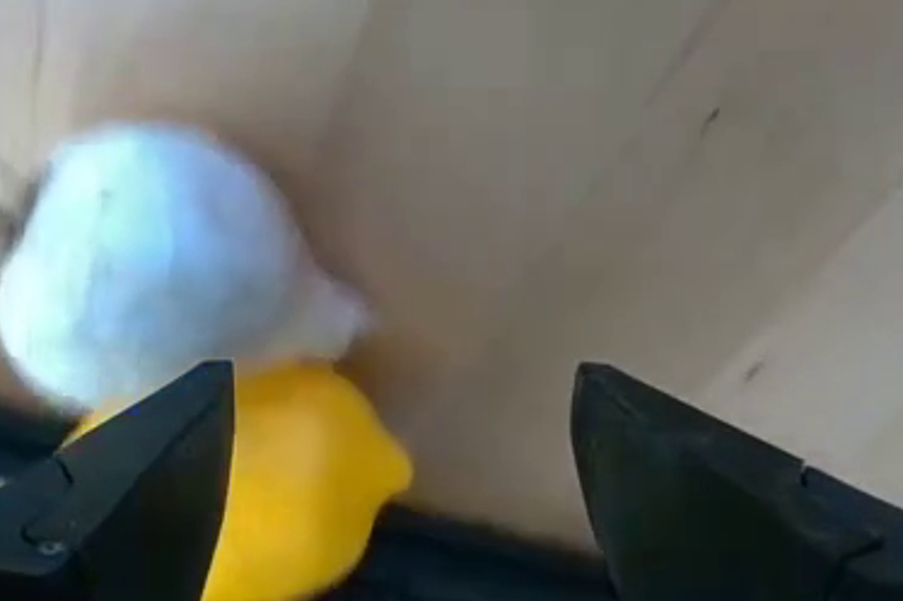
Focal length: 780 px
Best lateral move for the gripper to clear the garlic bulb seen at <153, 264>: right.
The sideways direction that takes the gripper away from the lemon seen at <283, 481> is right.
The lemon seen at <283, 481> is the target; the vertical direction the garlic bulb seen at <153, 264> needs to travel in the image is down.
